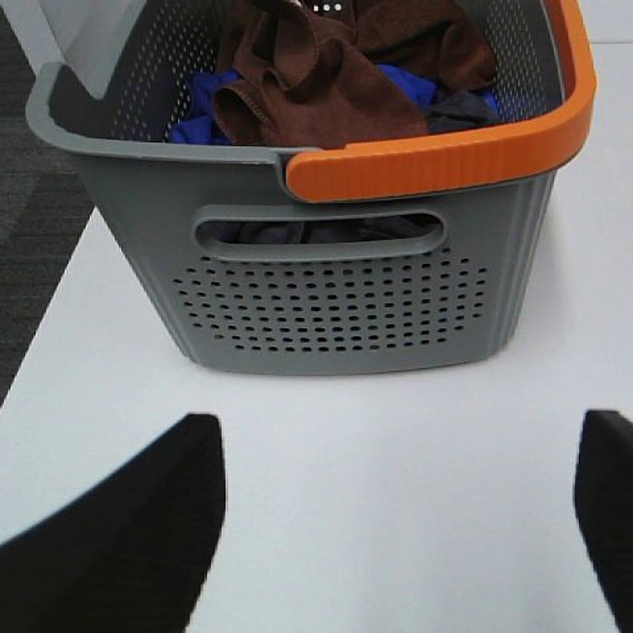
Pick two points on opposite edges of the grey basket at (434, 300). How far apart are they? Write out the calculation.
Physical size ≈ 28.9 cm
Edges: (33, 91), (509, 336)
Size in the image = √((509 - 33)² + (336 - 91)²) = 535 px
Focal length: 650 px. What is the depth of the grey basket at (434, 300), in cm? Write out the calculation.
Depth = focal length × physical size / size in the image = 650 × 28.9 / 535 = 35.1 cm
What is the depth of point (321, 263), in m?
0.327
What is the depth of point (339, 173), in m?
0.274
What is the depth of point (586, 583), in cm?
33.8
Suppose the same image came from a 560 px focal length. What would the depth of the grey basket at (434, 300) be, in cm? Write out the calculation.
Depth = focal length × physical size / size in the image = 560 × 28.9 / 535 = 30.3 cm
